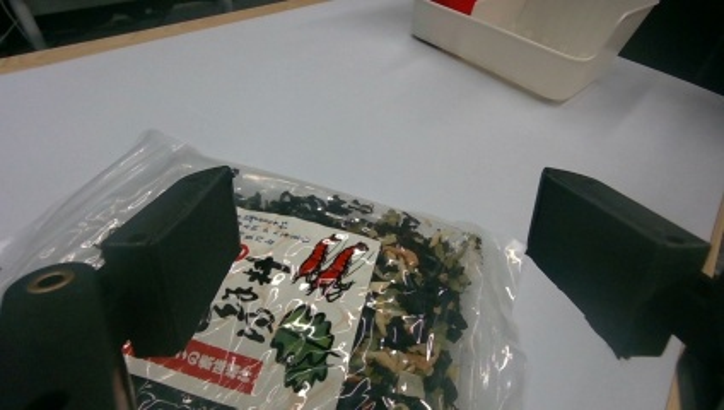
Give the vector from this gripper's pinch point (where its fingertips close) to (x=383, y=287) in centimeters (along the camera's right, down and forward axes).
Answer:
(0.6, 4.6, 7.8)

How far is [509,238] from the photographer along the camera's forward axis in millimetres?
252

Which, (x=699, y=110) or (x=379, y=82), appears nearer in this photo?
(x=379, y=82)

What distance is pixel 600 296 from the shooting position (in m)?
0.078

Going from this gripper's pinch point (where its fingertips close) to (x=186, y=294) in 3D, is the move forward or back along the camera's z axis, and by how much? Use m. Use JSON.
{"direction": "back", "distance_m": 0.034}

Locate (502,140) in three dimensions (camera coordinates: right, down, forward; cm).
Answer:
(12.7, -5.8, 33.4)

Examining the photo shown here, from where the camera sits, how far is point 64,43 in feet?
5.453

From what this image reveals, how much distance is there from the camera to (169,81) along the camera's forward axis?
338 millimetres

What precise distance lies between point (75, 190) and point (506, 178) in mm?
305

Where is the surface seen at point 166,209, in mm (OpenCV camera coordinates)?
(-41, 1, 77)

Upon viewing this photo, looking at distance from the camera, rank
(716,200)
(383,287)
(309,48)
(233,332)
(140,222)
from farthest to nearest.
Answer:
(309,48)
(716,200)
(383,287)
(233,332)
(140,222)

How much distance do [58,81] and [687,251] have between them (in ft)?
1.383

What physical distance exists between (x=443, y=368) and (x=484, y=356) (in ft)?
0.095

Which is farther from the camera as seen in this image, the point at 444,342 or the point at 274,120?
the point at 274,120

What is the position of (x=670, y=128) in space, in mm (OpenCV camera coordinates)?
(329, -82, 392)

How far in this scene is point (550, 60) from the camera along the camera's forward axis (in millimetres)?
364

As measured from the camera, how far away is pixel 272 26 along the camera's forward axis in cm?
45.1

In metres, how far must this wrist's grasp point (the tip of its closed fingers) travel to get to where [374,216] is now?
0.123

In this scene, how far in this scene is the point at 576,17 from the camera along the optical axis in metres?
0.443

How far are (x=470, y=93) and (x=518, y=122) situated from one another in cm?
6.1

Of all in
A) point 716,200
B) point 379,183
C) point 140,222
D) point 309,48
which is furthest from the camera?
point 309,48

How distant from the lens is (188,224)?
7.5 centimetres

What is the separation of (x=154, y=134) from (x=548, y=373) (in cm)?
30.6

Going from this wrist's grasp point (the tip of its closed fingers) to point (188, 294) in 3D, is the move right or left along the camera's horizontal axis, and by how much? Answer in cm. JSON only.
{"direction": "left", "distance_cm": 4.0}

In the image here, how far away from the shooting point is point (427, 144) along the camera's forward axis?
0.316 meters

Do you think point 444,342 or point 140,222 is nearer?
point 140,222

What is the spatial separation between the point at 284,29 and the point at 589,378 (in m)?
0.450
